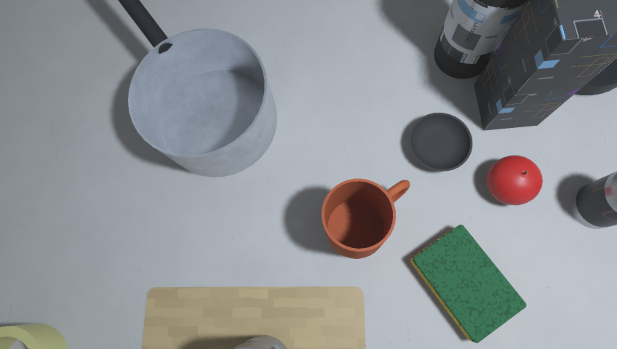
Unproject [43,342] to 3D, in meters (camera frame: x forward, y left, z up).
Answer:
(0.483, 0.311, -0.197)

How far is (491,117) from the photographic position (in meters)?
0.52

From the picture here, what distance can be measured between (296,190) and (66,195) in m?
0.32

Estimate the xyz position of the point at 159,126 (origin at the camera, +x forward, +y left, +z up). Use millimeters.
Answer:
(570, 205, 66)

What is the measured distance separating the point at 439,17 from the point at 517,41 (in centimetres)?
19.5

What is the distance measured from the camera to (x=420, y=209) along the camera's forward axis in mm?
528

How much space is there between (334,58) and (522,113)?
0.26m

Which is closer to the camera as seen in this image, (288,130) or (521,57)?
(521,57)

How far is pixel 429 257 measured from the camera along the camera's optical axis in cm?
48.5

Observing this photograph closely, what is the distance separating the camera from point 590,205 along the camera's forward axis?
472 mm

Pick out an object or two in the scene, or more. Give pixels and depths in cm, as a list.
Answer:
- bowl [440,142]: 54.6 cm
- mug [360,216]: 52.8 cm
- sponge [468,283]: 47.4 cm
- pot [201,98]: 59.2 cm

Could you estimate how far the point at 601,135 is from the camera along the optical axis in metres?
0.54

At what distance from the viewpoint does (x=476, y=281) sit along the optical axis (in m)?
0.47

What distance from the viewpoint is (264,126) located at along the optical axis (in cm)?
51.1

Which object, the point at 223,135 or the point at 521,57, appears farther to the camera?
the point at 223,135

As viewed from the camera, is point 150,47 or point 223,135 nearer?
point 223,135

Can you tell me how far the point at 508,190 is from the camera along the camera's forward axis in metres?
0.48

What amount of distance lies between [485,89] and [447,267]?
0.23m
